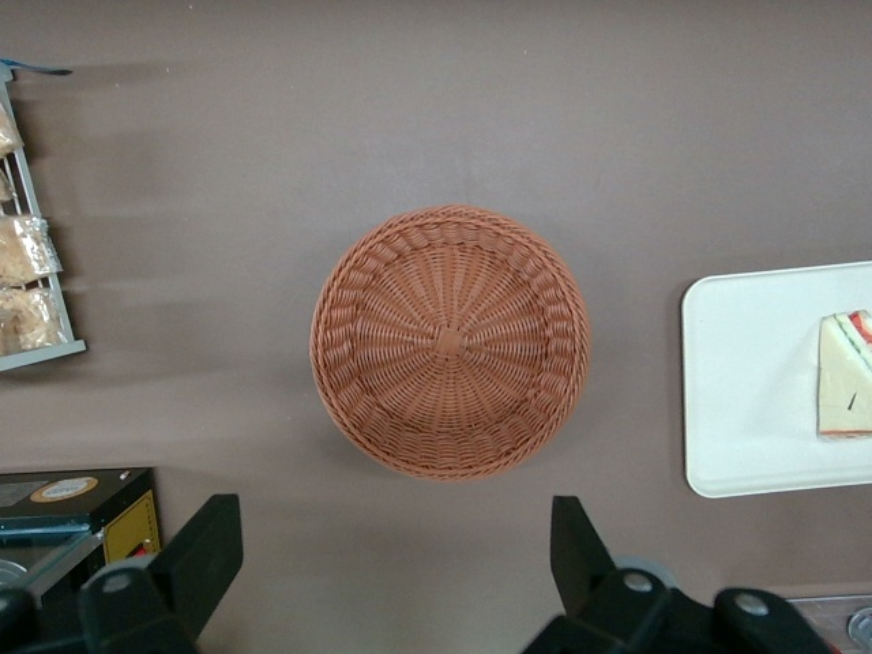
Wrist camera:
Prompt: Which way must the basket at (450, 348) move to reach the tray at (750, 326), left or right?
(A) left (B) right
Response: (B) right

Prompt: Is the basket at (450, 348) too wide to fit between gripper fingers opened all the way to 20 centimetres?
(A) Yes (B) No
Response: (A) Yes

